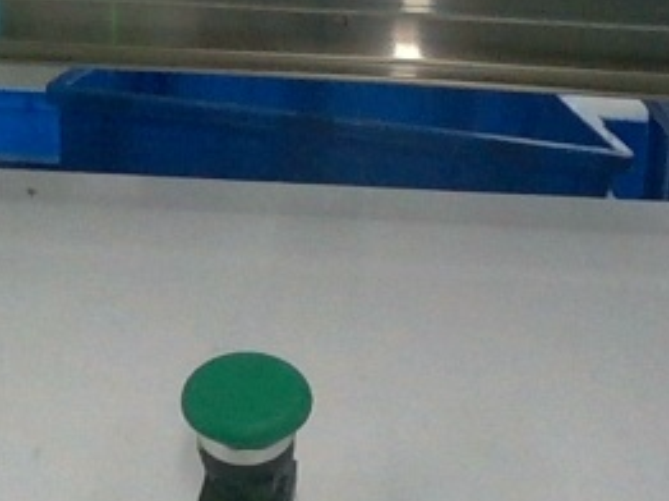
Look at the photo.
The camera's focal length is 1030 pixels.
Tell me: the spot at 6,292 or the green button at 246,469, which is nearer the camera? green button at 246,469
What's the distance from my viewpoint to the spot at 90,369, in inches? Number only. 16.6
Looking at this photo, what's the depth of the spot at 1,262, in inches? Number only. 19.1
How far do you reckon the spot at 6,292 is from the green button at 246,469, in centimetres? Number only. 21.2
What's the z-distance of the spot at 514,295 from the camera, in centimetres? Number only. 49.0
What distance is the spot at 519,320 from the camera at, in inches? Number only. 18.7
